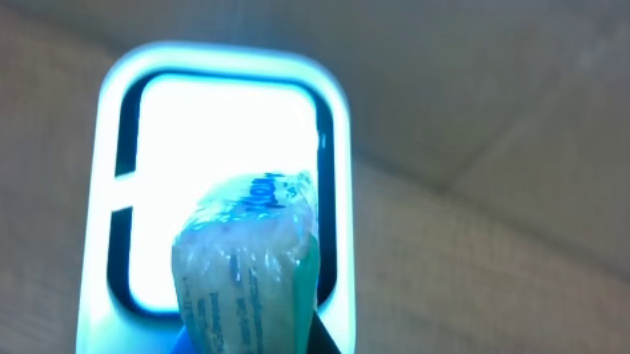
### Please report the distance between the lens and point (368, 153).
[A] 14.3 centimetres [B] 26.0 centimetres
[B]

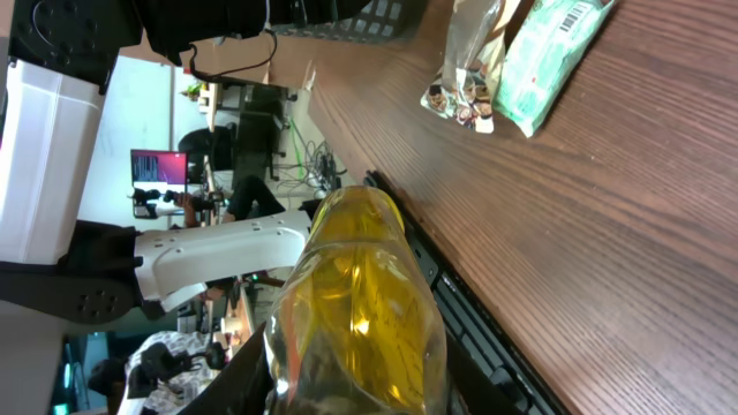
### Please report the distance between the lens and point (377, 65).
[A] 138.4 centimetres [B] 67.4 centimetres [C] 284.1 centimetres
[B]

